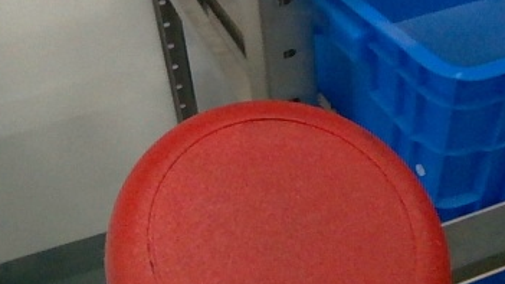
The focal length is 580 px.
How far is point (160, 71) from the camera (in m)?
1.356
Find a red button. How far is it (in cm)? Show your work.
Pixel: (279, 270)
Opposite edges: (107, 271), (451, 271)
Apparent size = 451 − 107 = 344 px
Physical size ≈ 3.8 cm
Depth = focal length × physical size / apparent size = 580 × 3.8 / 344 = 6.4 cm
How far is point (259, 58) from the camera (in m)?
0.511
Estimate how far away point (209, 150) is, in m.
0.069
